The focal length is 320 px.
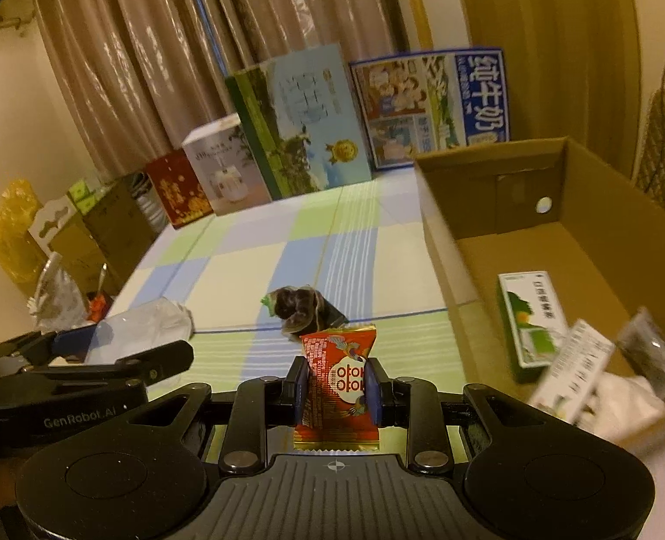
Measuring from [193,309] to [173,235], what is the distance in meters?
0.300

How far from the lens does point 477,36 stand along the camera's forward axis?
0.489 m

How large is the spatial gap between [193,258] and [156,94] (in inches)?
50.56

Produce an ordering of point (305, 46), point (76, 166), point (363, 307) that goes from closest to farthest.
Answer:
point (363, 307) < point (305, 46) < point (76, 166)

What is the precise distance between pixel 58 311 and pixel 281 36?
1469 mm

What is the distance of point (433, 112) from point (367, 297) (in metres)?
0.386

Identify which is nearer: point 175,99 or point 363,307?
point 363,307

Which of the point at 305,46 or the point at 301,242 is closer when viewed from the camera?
the point at 301,242

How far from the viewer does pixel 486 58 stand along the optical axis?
0.439 metres

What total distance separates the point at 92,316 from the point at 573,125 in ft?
5.234

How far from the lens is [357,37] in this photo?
46.31 inches

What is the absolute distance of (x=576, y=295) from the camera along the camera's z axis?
0.968 ft

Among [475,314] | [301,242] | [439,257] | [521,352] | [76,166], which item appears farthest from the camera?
[76,166]

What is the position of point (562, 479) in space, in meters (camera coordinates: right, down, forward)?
(0.044, 0.039, 0.040)

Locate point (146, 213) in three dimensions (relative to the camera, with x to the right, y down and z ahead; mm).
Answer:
(-915, -287, 1403)

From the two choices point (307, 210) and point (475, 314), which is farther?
point (307, 210)

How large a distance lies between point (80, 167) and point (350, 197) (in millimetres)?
2002

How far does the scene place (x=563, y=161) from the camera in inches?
12.87

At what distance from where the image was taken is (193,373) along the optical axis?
36.7 cm

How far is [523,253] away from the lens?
366 mm

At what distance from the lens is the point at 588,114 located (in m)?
0.543

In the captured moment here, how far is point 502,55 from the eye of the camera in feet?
1.404

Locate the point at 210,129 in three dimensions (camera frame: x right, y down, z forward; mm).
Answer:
(-240, -279, 570)
